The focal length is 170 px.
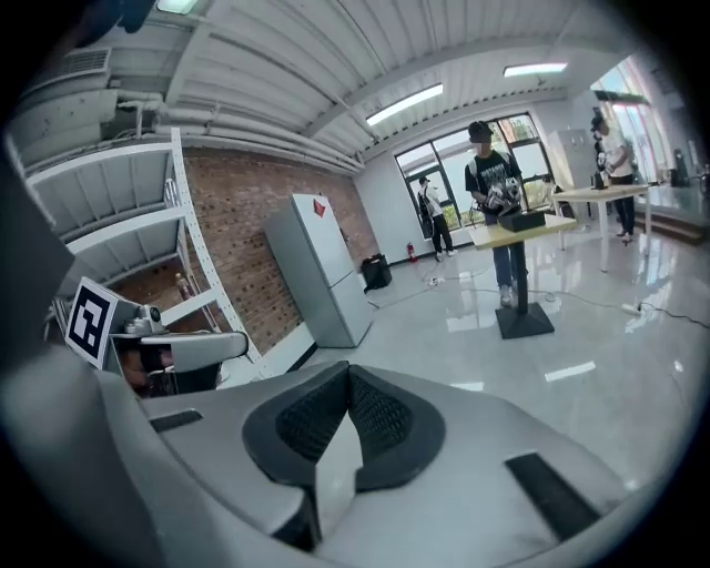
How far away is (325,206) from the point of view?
5.114 ft

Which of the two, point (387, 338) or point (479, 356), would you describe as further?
point (387, 338)

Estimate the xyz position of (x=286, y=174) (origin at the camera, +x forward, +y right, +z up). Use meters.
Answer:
(1.984, -0.870, 1.470)

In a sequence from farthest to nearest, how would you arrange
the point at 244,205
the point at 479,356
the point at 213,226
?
the point at 244,205
the point at 213,226
the point at 479,356

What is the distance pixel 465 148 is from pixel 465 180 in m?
2.914

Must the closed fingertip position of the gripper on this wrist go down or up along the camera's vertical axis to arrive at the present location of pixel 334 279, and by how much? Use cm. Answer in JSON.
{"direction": "up", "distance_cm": 7.7}

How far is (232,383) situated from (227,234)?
1242mm

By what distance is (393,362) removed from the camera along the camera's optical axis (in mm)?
1206

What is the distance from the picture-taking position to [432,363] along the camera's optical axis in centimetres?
103.5

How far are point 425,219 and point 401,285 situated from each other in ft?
5.233

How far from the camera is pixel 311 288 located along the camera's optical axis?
1513 millimetres

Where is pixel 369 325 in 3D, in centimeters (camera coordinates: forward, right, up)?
(187.8, 22.7, -50.6)

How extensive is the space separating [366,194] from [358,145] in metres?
1.136

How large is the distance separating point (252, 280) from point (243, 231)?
0.484 m

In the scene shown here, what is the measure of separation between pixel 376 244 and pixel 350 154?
2201 millimetres

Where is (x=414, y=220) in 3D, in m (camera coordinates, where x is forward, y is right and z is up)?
(3.570, 1.471, 1.415)

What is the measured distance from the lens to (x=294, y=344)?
163.0 centimetres

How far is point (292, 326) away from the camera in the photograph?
1.689 metres

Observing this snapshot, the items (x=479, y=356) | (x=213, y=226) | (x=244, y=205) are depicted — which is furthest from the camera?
(x=244, y=205)

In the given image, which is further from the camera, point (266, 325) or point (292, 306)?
point (292, 306)

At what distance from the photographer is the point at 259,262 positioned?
1510 millimetres

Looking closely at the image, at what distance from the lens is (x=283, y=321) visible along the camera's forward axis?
5.292 feet

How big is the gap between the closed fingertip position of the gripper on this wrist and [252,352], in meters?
0.832

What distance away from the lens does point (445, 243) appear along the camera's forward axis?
3043mm

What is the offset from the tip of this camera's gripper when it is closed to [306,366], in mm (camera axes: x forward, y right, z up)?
(1455, -434, -810)

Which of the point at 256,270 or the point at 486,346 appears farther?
the point at 256,270

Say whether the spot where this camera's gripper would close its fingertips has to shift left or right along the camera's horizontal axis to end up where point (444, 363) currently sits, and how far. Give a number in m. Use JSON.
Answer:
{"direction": "right", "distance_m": 0.648}
